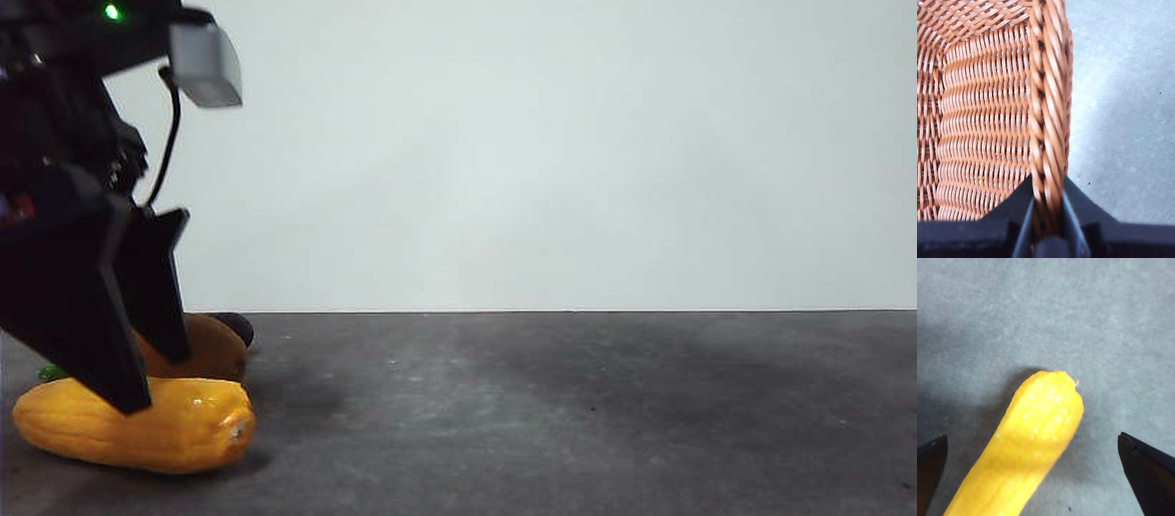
- how much distance between gripper fingers and the corn at pixel [1024, 458]
I need it in cm.
= 1.0
